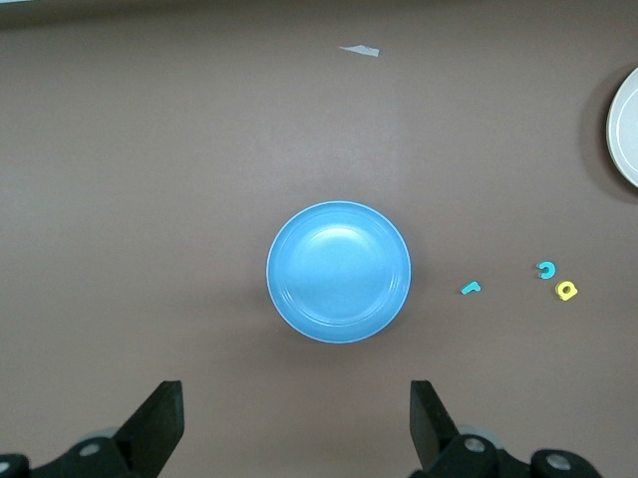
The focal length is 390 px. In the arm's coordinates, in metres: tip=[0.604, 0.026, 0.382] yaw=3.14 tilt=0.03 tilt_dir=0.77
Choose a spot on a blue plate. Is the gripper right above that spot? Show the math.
Blue plate: at (337, 268)
Going straight down, the gripper lands at: (321, 257)
Gap right in the picture ≈ 0.022 m
Gap up in the picture ≈ -0.016 m
Picture right, in the arm's axes = (cos(yaw), sin(yaw)) = (cos(3.14), sin(3.14)) = (-1.000, 0.002)
Picture up, in the arm's axes = (-sin(yaw), cos(yaw)) = (-0.002, -1.000)
Move = gap right × picture right + gap up × picture up = 0.022 × (-1.000, 0.002) + (-0.016) × (-0.002, -1.000) = (-0.022, 0.016) m
New position = tip + move = (0.604, 0.026) + (-0.022, 0.016) = (0.582, 0.042) m
Distance to move = √((-0.022)² + 0.016²) = 0.027 m
Lined up (within 0.02 m)? 0.027 ≥ 0.02, so no
